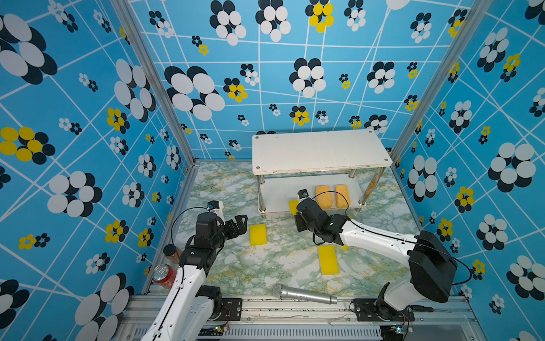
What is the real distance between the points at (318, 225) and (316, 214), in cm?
3.4
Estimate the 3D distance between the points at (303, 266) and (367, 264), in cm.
26.2
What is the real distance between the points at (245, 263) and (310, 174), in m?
0.573
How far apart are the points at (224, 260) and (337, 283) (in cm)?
46.4
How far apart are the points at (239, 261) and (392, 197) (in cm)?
80.5
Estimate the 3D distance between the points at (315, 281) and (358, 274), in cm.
17.4
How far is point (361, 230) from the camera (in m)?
0.552
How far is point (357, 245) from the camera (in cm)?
56.4
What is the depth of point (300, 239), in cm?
92.8
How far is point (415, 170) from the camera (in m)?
1.063
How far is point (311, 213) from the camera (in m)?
0.644
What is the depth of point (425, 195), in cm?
99.0
